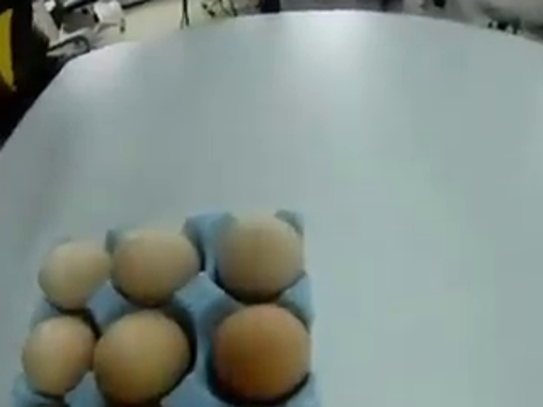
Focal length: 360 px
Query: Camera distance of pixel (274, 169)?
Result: 26.9 centimeters
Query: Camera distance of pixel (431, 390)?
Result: 18.9 centimeters
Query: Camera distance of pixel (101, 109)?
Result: 29.3 centimeters
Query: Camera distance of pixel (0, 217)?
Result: 22.5 centimeters
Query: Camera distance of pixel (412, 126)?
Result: 32.4 centimeters
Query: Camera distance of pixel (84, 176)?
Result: 25.0 centimeters
